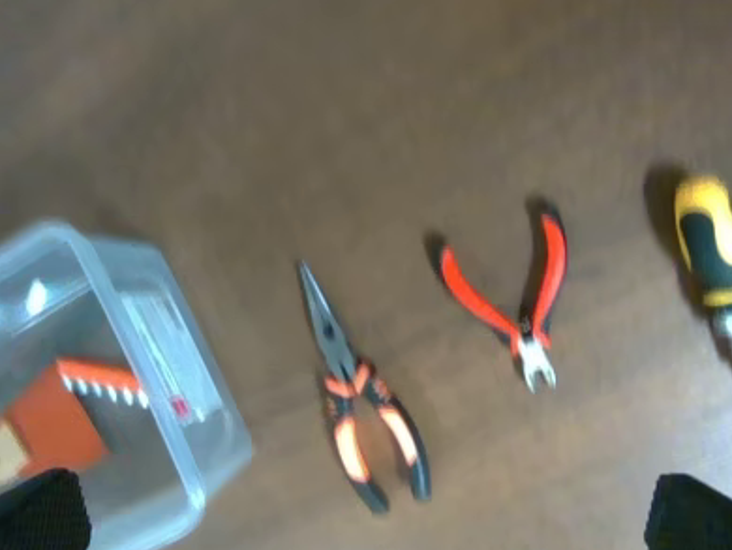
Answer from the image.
**Which direction, left or right, aligns the end effector with the red-handled pliers @ <524, 335>?**
Right, I think.

**What is the projected distance from the fingertips to the handle @ <712, 243> along the approach direction?**
Approximately 22.8 centimeters.

**The red-handled pliers @ <524, 335> — how far ahead of the fingertips along the approach axis?**
Roughly 24.5 centimeters.

**How much do the fingers need to go left or right to get in line with the handle @ <712, 243>?**
18.1 centimeters to the right, more or less.

